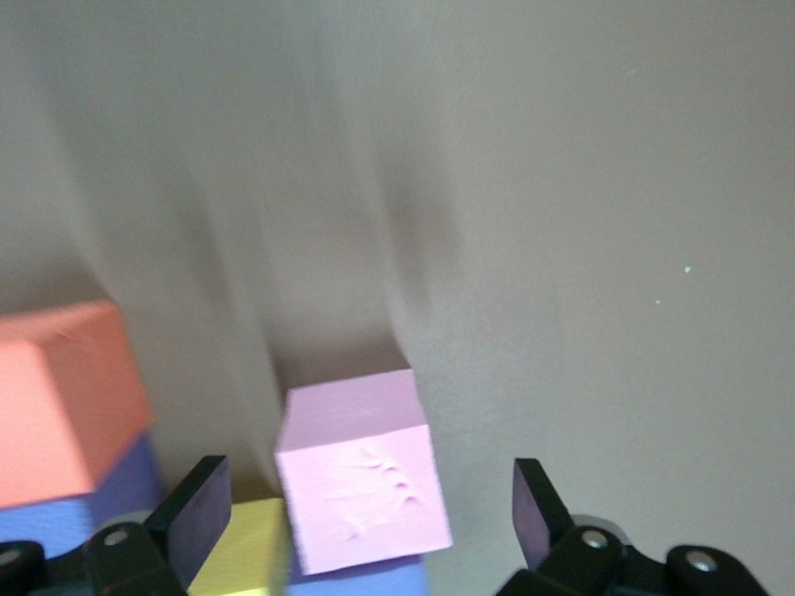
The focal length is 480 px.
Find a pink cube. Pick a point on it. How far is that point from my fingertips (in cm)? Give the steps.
Where the fingertips would meet: at (371, 485), depth ~ 16.4 cm
Pink cube: at (359, 474), depth ~ 17.2 cm
Ahead = object depth - fingertip depth = 17.2 - 16.4 = 0.8 cm
Right of the fingertips ~ -0.5 cm
Down from the fingertips ~ -0.1 cm
Total distance = sqrt(ahead**2 + right**2 + down**2) = sqrt(0.8**2 + (-0.5)**2 + (-0.1)**2) = 0.9 cm
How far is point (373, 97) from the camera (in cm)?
20.9
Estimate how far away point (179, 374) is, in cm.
23.2
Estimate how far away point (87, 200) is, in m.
0.209
